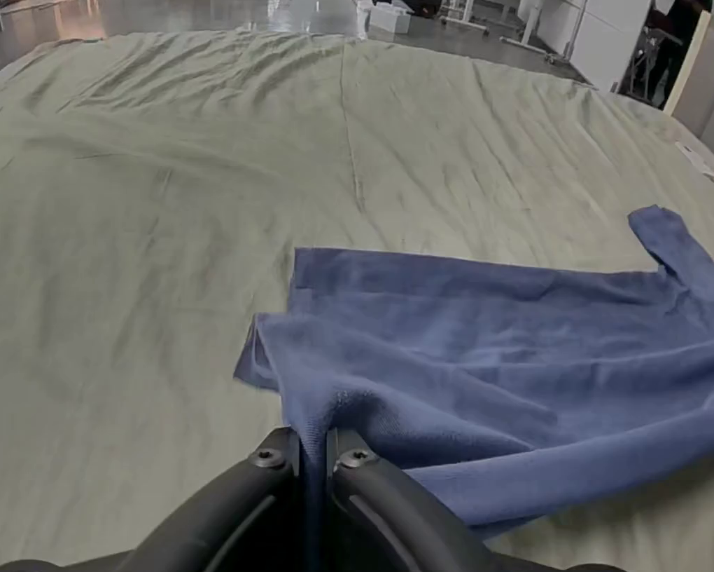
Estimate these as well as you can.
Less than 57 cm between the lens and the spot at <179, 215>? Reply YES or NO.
YES
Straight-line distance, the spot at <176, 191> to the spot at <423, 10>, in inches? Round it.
I get 153 in.
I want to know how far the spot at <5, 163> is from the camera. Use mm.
That's 377 mm.
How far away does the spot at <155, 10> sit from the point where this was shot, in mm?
About 2924 mm from the camera.
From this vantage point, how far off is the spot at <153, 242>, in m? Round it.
Depth: 0.33 m.
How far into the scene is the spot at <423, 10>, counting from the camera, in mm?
Around 3213 mm.
